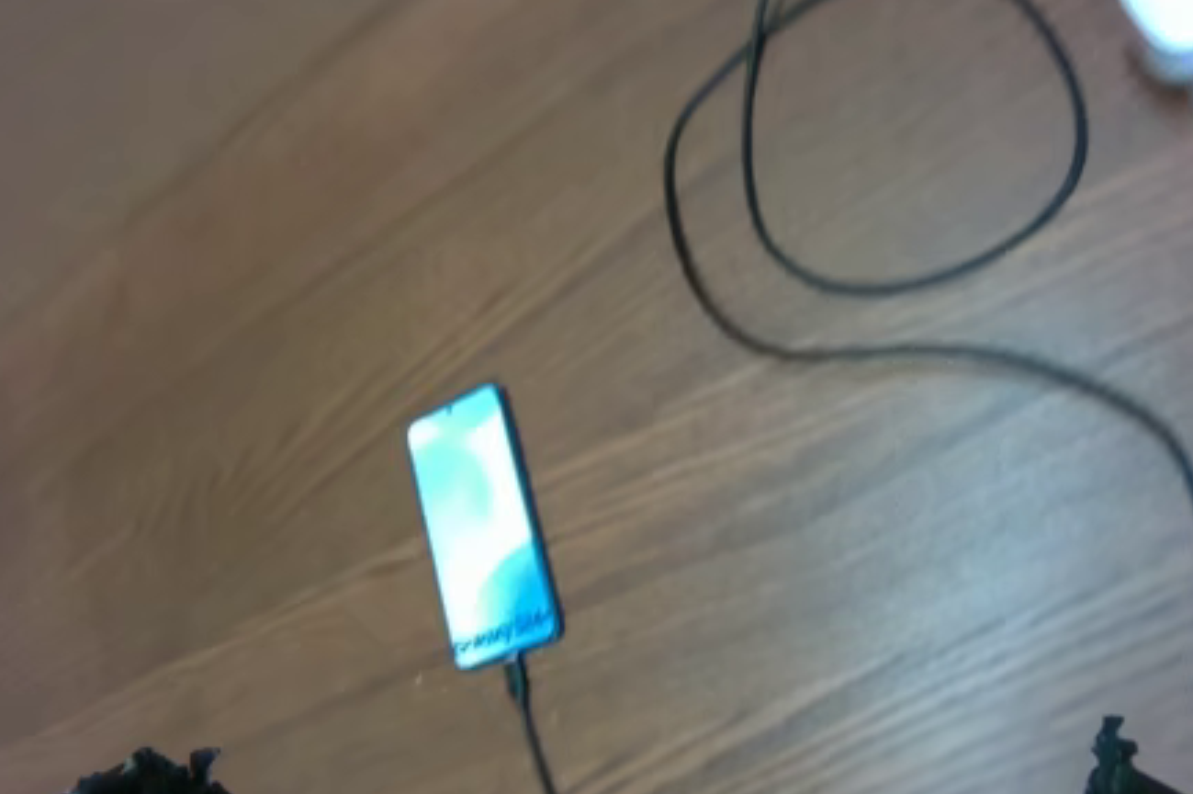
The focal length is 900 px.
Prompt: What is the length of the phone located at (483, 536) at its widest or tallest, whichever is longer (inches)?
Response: Approximately 6.2 inches.

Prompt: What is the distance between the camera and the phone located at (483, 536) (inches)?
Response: Approximately 20.9 inches.

